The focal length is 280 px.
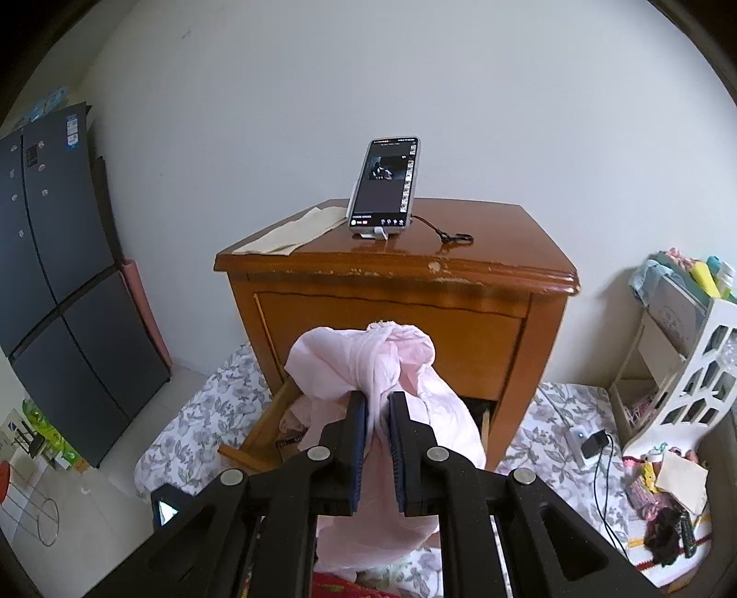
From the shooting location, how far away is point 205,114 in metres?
0.60

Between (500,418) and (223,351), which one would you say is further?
(223,351)

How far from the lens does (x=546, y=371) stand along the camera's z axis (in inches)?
29.57

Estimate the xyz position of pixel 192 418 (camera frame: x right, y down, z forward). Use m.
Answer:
(-0.567, 0.297, 0.720)

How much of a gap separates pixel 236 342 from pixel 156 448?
651mm

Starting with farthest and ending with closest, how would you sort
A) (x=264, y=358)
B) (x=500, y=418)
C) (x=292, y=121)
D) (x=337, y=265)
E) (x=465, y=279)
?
(x=292, y=121)
(x=264, y=358)
(x=500, y=418)
(x=337, y=265)
(x=465, y=279)

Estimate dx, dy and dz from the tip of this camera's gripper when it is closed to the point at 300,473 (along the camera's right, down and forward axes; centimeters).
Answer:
(-2.0, 0.3, -6.4)

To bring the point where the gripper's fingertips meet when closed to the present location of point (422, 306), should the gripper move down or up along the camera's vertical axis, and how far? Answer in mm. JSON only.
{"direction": "up", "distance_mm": 58}

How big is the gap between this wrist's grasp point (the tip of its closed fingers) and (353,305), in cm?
25.7

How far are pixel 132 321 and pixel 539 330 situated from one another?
6.050 ft

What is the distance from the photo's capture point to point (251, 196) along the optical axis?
0.75 meters

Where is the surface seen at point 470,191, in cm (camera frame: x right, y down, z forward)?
(22.3, -30.5, 56.8)

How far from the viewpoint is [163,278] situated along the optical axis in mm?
1142

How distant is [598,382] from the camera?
0.70 meters

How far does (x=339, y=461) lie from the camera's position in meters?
0.07

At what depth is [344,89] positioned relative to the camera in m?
0.50

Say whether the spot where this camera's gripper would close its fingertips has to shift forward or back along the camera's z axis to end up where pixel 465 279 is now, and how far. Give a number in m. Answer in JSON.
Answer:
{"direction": "forward", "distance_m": 0.145}

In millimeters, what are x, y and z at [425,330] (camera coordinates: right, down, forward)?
(68, 8, 363)

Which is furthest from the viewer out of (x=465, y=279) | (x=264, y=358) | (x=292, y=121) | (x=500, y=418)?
(x=292, y=121)

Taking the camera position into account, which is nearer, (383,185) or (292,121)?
(383,185)

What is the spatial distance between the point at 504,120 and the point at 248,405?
100.8 centimetres

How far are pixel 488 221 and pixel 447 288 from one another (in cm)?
19.0

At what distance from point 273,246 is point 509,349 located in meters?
0.34

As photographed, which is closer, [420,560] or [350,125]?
[420,560]

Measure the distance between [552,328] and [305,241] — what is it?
0.34 meters

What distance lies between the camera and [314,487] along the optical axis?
65mm

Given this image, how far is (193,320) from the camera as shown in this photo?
123.7cm
